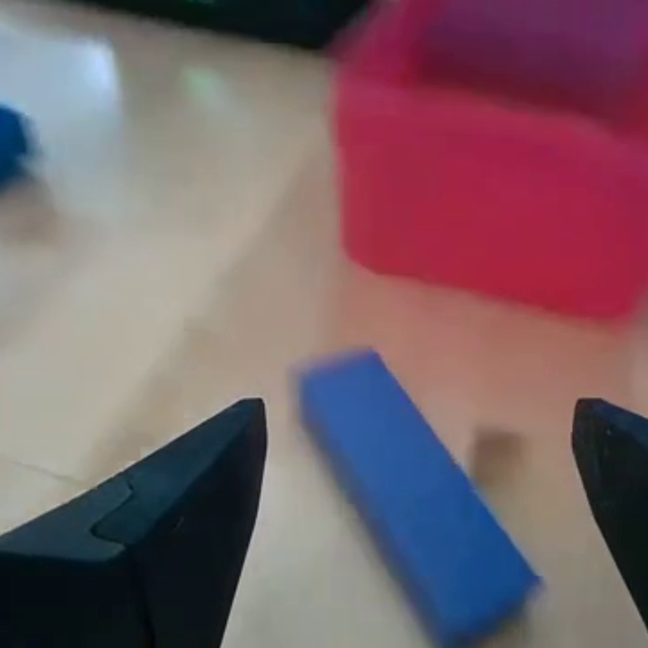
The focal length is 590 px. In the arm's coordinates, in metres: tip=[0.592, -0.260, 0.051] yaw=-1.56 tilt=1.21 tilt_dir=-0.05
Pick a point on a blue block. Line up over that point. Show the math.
Blue block: at (467, 576)
Where the gripper would land: (380, 534)
Gap right in the picture ≈ 0.019 m
Gap up in the picture ≈ -0.009 m
Picture right, in the arm's axes = (cos(yaw), sin(yaw)) = (cos(-1.56), sin(-1.56)) = (0.011, -1.000)
Picture up, in the arm's axes = (-sin(yaw), cos(yaw)) = (1.000, 0.011)
Move = gap right × picture right + gap up × picture up = 0.019 × (0.011, -1.000) + (-0.009) × (1.000, 0.011) = (-0.009, -0.019) m
New position = tip + move = (0.592, -0.260) + (-0.009, -0.019) = (0.583, -0.279) m
Length of the move = √((-0.009)² + (-0.019)²) = 0.021 m
Lined up already (within 0.02 m)? 0.021 ≥ 0.02, so no
